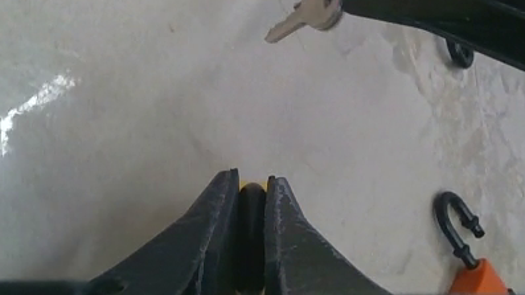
**Question:** In the direction the gripper is pointing, how far off is the small silver key seen at [318, 11]?
**Answer:** 2.3 inches

**Question:** Does the orange lock seen at [479, 281] lie left or right of the jaws?
**Answer:** right

**Question:** Report the distance the orange lock seen at [479, 281] lies ahead of the fingertips along the gripper's heading.
**Answer:** 1.3 inches

**Question:** What lateral offset separates the small silver key seen at [318, 11] from the gripper's fingertips?
**Answer:** right by 0.8 inches

